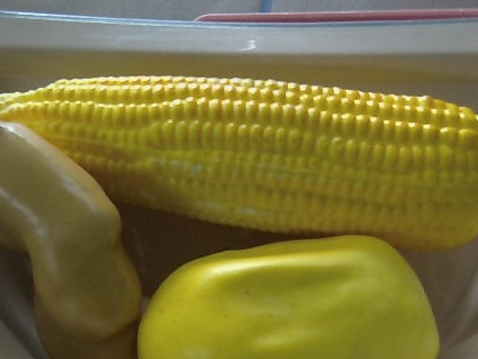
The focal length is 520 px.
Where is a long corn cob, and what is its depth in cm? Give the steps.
Pixel: (411, 171)
Opposite edges: (246, 226), (261, 81)
Size in pixels = sqrt((261 - 246)^2 + (226 - 81)^2) = 146 px
Real size: about 4.4 cm
Distance from the camera = focal length * real size / size in pixels = 520 * 4.4 / 146 = 15.7 cm
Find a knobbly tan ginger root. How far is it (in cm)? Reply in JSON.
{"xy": [8, 188], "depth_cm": 13.7}
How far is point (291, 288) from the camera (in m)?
0.14
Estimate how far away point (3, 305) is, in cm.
16.9
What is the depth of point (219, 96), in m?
0.15
